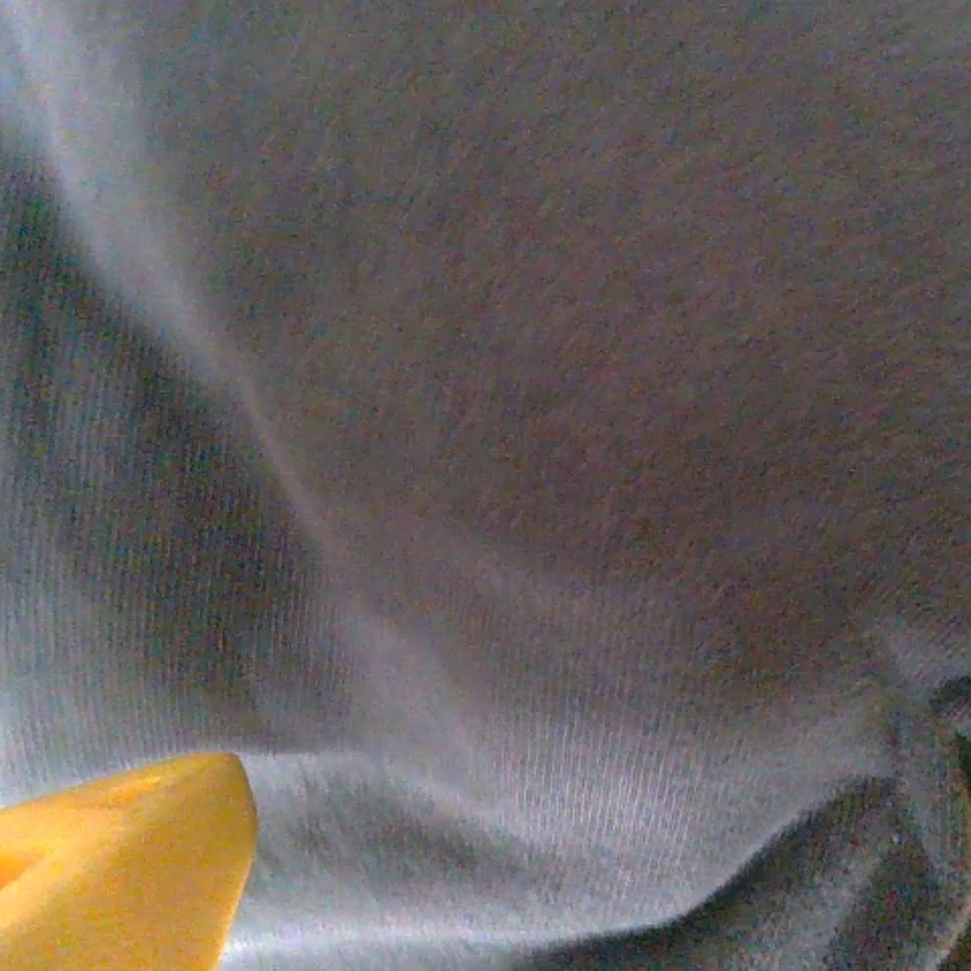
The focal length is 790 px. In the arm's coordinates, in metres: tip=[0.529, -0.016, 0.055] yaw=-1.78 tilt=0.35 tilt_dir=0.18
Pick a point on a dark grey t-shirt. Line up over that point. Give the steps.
Dark grey t-shirt: pixel (640, 444)
Where the gripper would land: (613, 784)
Offset right in the image ≈ 0.005 m
Offset up in the image ≈ 0.041 m
Image right, in the arm's axes = (cos(yaw), sin(yaw)) = (cos(-1.78), sin(-1.78)) = (-0.208, -0.978)
Image up, in the arm's axes = (-sin(yaw), cos(yaw)) = (0.978, -0.208)
Move = offset right × image right + offset up × image up = 0.005 × (-0.208, -0.978) + 0.041 × (0.978, -0.208) = (0.039, -0.013) m
Goal = tip + move = (0.529, -0.016) + (0.039, -0.013) = (0.568, -0.029) m
Length of the move = √(0.039² + (-0.013)²) = 0.041 m
Lined up already (within 0.02 m)? 0.041 ≥ 0.02, so no
